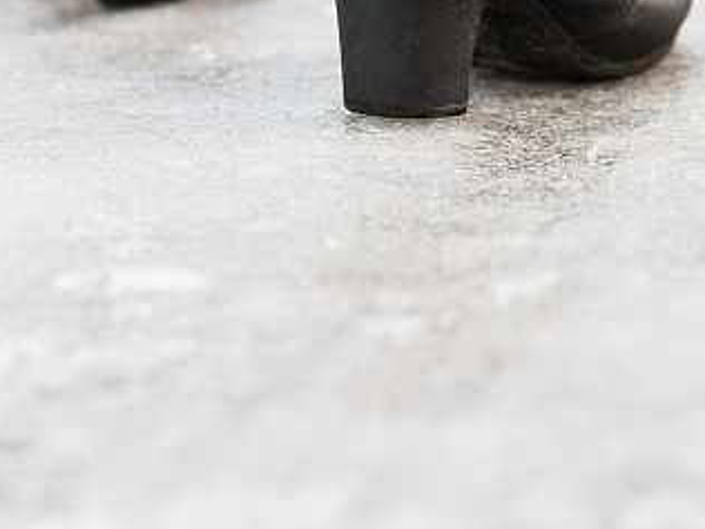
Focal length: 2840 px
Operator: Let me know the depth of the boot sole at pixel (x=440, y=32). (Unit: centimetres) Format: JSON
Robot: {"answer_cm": 107.8}
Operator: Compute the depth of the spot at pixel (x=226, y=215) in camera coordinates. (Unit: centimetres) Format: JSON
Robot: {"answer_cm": 99.9}
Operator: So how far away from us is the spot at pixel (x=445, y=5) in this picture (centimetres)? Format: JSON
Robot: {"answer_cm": 107.4}
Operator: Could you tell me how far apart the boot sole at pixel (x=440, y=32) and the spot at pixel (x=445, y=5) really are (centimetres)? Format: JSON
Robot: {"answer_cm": 1.1}
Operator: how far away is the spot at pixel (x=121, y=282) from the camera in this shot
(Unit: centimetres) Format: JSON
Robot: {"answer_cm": 94.9}
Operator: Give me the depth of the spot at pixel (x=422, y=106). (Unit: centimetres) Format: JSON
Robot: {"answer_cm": 108.8}
